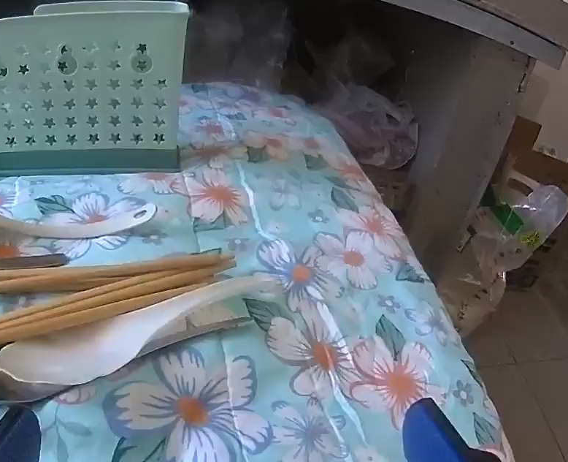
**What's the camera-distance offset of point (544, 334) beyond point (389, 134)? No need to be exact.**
approximately 14 inches

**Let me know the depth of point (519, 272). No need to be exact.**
approximately 48 inches

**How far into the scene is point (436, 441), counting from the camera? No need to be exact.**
approximately 4 inches

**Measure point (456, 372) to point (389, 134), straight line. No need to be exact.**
approximately 23 inches

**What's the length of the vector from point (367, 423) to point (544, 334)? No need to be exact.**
approximately 47 inches

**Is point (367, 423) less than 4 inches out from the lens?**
no

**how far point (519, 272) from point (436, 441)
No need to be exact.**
approximately 52 inches

